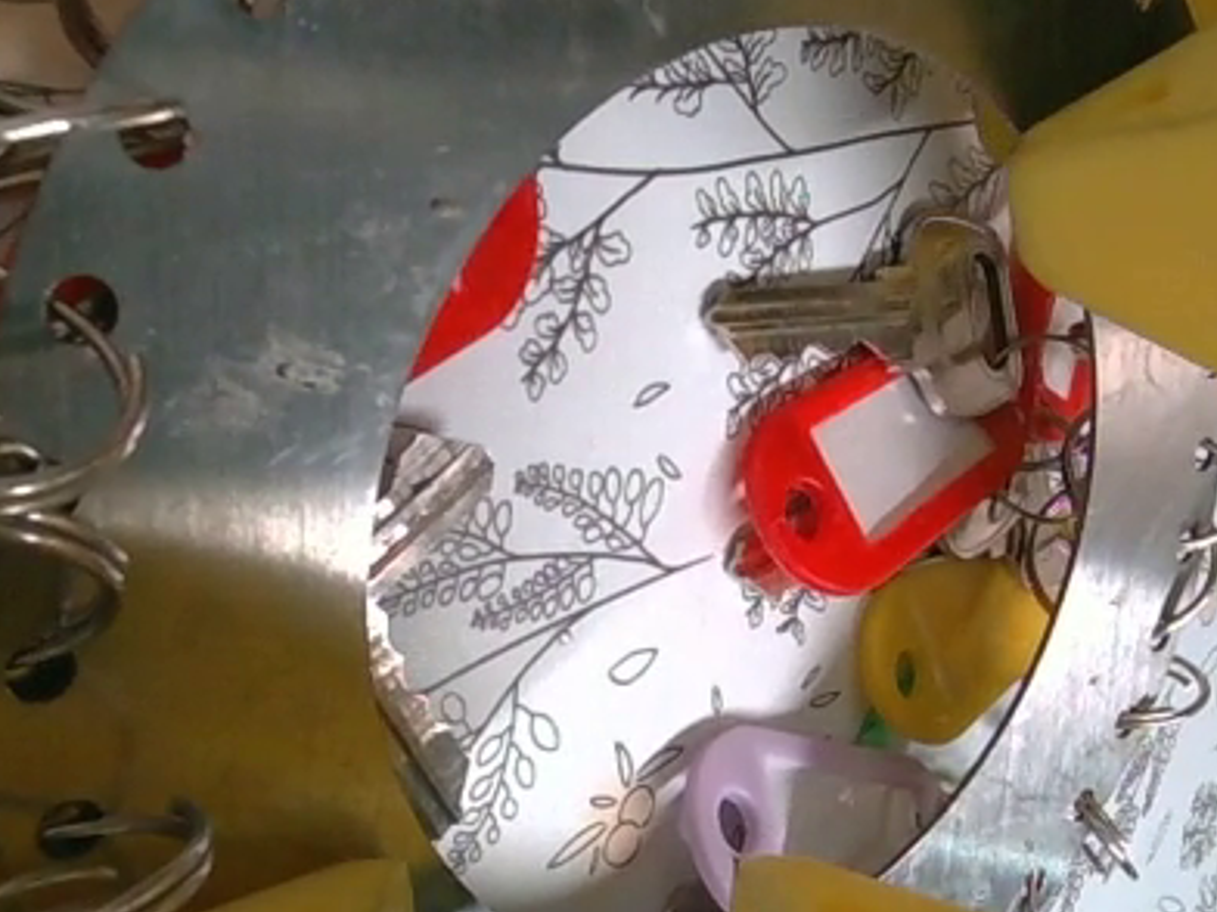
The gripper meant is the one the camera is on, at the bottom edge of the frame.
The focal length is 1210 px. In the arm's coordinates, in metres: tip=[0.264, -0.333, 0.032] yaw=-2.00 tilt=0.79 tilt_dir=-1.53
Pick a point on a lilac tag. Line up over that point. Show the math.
Lilac tag: pixel (802, 808)
Spot straight below the gripper: (488, 866)
Offset right in the image ≈ 0.046 m
Offset up in the image ≈ -0.009 m (measured parallel to the ground, though from here the point appears above the landing spot)
Image right, in the arm's axes = (cos(yaw), sin(yaw)) = (cos(-2.00), sin(-2.00)) = (-0.416, -0.909)
Image up, in the arm's axes = (-sin(yaw), cos(yaw)) = (0.909, -0.416)
Move = offset right × image right + offset up × image up = 0.046 × (-0.416, -0.909) + (-0.009) × (0.909, -0.416) = (-0.027, -0.038) m
Goal = tip + move = (0.264, -0.333) + (-0.027, -0.038) = (0.237, -0.371) m
Length of the move = √((-0.027)² + (-0.038)²) = 0.047 m
Lined up before the move (within 0.02 m)? 0.047 ≥ 0.02, so no
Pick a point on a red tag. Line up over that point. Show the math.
Red tag: pixel (864, 466)
Spot straight below the gripper: (488, 866)
Offset right in the image ≈ 0.060 m
Offset up in the image ≈ 0.028 m
Image right, in the arm's axes = (cos(yaw), sin(yaw)) = (cos(-2.00), sin(-2.00)) = (-0.416, -0.909)
Image up, in the arm's axes = (-sin(yaw), cos(yaw)) = (0.909, -0.416)
Move = offset right × image right + offset up × image up = 0.060 × (-0.416, -0.909) + 0.028 × (0.909, -0.416) = (0.000, -0.066) m
Goal = tip + move = (0.264, -0.333) + (0.000, -0.066) = (0.264, -0.399) m
Length of the move = √(0.000² + (-0.066)²) = 0.066 m
Lined up before the move (within 0.02 m)? 0.066 ≥ 0.02, so no
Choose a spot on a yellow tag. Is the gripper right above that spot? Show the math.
Yellow tag: pixel (957, 646)
Spot straight below the gripper: (488, 866)
Offset right in the image ≈ 0.070 m
Offset up in the image ≈ 0.006 m
Image right, in the arm's axes = (cos(yaw), sin(yaw)) = (cos(-2.00), sin(-2.00)) = (-0.416, -0.909)
Image up, in the arm's axes = (-sin(yaw), cos(yaw)) = (0.909, -0.416)
Move = offset right × image right + offset up × image up = 0.070 × (-0.416, -0.909) + 0.006 × (0.909, -0.416) = (-0.024, -0.066) m
Goal = tip + move = (0.264, -0.333) + (-0.024, -0.066) = (0.240, -0.399) m
Length of the move = √((-0.024)² + (-0.066)²) = 0.070 m
Lined up (within 0.02 m)? 0.070 ≥ 0.02, so no
